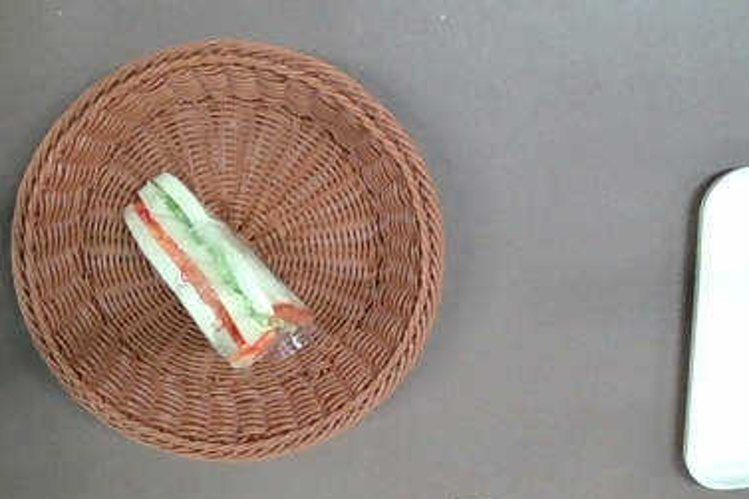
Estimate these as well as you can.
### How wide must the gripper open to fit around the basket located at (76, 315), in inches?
11.5 in or so.

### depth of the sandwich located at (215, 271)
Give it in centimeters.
I'd say 48.4 cm.

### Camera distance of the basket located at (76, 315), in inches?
Close to 22.0 in.

